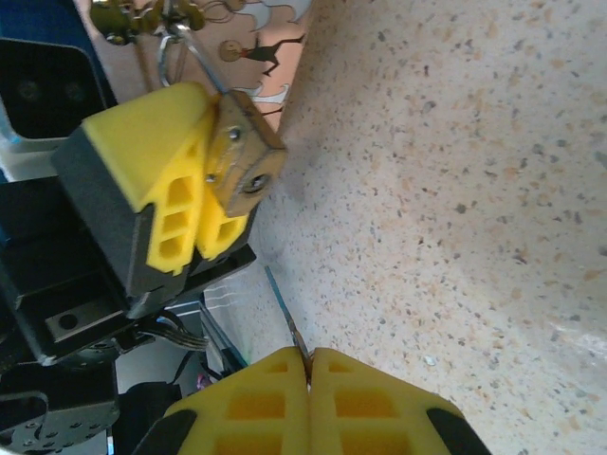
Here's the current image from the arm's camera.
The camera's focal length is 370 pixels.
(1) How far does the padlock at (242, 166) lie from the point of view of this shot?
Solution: approximately 10.7 cm
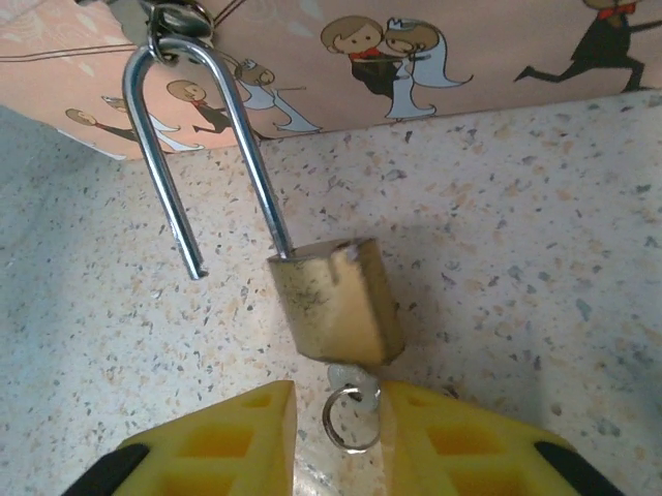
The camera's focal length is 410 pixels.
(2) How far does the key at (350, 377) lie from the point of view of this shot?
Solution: approximately 9.7 cm
